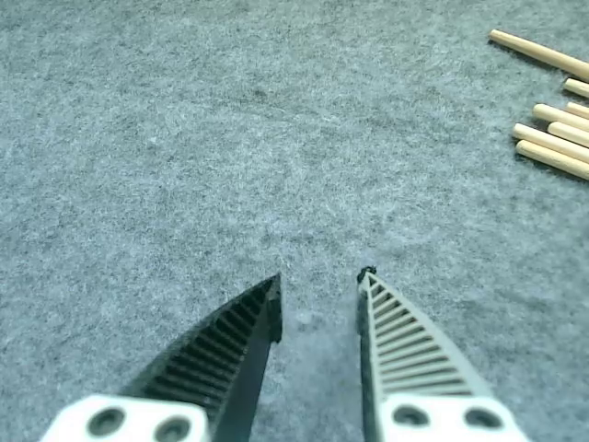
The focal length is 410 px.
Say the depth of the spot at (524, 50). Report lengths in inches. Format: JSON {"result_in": 7.4}
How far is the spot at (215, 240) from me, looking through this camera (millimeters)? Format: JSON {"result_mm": 185}
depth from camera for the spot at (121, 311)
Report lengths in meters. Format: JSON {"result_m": 0.181}
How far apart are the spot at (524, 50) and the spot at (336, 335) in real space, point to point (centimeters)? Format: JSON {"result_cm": 15.3}
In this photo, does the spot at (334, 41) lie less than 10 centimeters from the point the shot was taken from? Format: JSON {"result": false}
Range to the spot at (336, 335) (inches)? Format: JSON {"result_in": 6.3}
